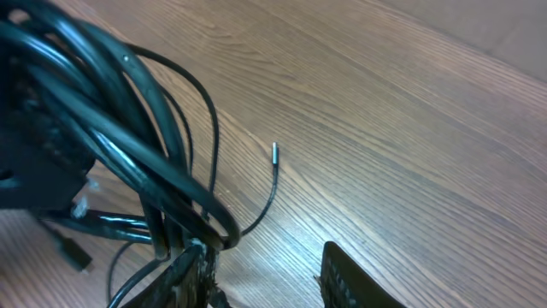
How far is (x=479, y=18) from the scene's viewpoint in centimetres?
43.8

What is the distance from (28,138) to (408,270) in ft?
1.193

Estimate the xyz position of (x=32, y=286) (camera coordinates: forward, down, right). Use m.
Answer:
(0.319, 0.155, -0.276)

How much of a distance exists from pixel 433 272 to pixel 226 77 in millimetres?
389

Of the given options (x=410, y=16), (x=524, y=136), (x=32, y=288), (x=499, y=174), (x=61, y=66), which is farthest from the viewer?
(x=410, y=16)

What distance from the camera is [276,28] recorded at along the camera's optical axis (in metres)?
0.491

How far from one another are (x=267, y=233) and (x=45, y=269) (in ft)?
0.876

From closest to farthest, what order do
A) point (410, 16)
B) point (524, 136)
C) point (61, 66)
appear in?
point (61, 66) → point (524, 136) → point (410, 16)

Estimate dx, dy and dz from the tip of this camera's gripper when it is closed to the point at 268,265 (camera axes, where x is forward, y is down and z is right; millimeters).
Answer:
(231, 98, -2)

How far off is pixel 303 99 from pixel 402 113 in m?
0.149

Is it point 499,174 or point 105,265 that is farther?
point 499,174

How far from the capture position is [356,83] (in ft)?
1.435

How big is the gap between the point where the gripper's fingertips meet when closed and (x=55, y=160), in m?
0.072

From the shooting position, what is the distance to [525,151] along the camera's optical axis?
38.4 cm

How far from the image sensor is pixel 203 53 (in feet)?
1.536

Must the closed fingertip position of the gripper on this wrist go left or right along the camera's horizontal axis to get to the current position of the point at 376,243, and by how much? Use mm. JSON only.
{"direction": "right", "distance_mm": 128}

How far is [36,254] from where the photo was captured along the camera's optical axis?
1.096 feet

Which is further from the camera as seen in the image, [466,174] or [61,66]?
[466,174]

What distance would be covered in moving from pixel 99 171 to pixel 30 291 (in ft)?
0.501

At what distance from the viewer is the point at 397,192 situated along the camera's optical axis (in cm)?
36.1

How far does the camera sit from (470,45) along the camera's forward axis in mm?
469

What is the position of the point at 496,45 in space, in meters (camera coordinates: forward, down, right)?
(0.448, -0.174, 0.367)

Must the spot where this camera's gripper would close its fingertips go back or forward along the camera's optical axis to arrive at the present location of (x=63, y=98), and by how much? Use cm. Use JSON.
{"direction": "back", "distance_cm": 2.1}

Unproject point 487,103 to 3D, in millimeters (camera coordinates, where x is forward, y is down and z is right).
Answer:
(418, -74, 330)

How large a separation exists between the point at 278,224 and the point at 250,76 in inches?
9.35

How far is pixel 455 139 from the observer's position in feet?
1.288

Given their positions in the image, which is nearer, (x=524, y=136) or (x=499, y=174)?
(x=499, y=174)
